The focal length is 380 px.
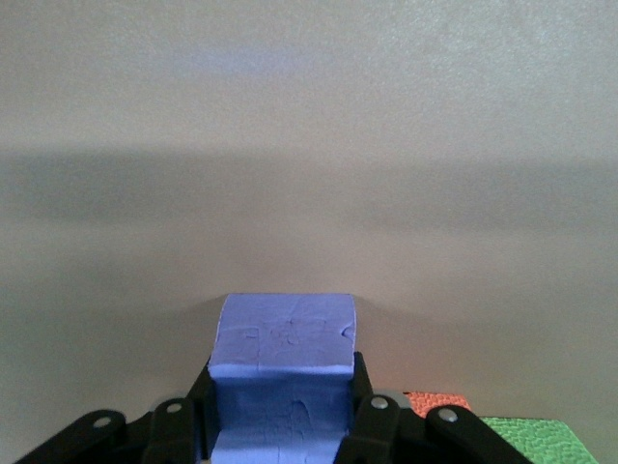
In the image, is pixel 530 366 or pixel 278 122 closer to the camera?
pixel 278 122

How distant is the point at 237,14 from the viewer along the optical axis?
143mm

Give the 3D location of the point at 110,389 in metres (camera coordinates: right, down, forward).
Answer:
(-0.109, 0.084, 0.200)

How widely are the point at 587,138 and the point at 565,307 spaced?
0.08m

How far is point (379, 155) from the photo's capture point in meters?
0.16

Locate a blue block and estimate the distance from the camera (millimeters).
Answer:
[284, 372], 131 millimeters

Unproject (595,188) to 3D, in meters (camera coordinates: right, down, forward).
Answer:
(0.128, -0.020, 0.166)

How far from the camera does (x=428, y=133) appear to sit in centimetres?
15.8

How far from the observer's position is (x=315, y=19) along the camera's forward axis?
5.67 inches

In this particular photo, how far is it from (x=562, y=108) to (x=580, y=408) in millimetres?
166

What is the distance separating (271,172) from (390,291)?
8.0 centimetres

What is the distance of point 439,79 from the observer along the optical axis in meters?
0.15

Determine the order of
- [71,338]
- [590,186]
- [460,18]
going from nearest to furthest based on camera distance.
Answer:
[460,18], [590,186], [71,338]

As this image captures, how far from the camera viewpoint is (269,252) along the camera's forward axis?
0.575 feet

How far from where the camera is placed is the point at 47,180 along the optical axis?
0.16m

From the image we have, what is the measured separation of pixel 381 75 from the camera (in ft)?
0.49

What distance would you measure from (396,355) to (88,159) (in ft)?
0.57
